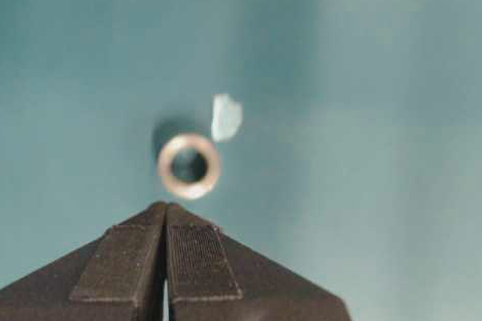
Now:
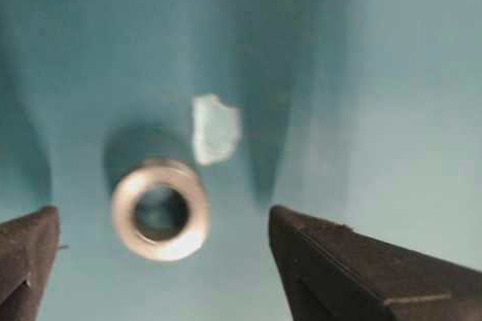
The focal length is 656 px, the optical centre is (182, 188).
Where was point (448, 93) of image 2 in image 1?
[369, 102]
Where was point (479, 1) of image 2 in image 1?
[388, 47]
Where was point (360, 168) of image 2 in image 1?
[315, 146]
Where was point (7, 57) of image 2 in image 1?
[100, 64]
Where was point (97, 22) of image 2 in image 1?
[157, 47]
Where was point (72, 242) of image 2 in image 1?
[130, 186]
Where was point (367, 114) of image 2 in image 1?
[319, 113]
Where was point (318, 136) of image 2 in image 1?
[289, 125]
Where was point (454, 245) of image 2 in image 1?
[375, 201]
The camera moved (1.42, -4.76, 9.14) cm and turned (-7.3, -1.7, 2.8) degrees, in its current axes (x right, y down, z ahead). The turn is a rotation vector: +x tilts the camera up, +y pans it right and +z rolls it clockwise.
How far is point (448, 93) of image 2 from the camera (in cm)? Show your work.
In image 1: (369, 102)
Lens distortion: small
Corrected for the turn = (369, 102) rotated by (7.3, 1.7, -2.8) degrees = (389, 4)
Parallax in y = 4 - 93 = -89 px
Pixels from centre = 4 - 188 = -184 px
Depth = (focal length * move down - pixels from centre * move ahead) / parallax = (656 * (-4.76) - (-184) * 9.14) / (-89) = (-3122.56 - (-1681.76)) / (-89) = -1440.8 / (-89) = 16.2 cm
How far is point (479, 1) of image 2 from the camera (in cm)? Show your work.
In image 1: (388, 47)
Lens distortion: small
Corrected for the turn = (388, 47) rotated by (7.3, 1.7, -2.8) degrees = (408, -56)
Parallax in x = 408 - 479 = -71 px
Pixels from centre = 408 - 182 = 226 px
Depth = (focal length * move right - pixels from centre * move ahead) / parallax = (656 * 1.42 - 226 * 9.14) / (-71) = (931.52 - 2065.64) / (-71) = -1134.12 / (-71) = 16.0 cm
